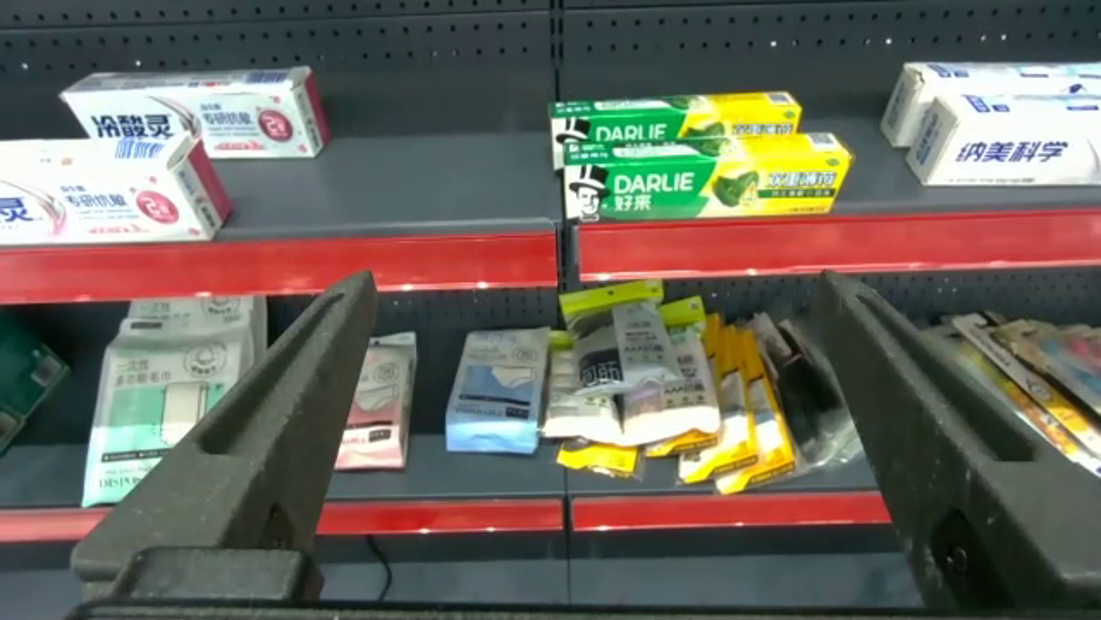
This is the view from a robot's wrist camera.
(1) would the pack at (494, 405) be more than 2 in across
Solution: yes
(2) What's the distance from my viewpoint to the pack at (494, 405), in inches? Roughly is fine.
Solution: about 30 in
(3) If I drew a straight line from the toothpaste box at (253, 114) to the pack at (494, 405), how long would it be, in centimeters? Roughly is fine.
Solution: about 44 cm
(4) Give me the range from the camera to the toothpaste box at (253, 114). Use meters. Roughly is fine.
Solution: about 0.47 m
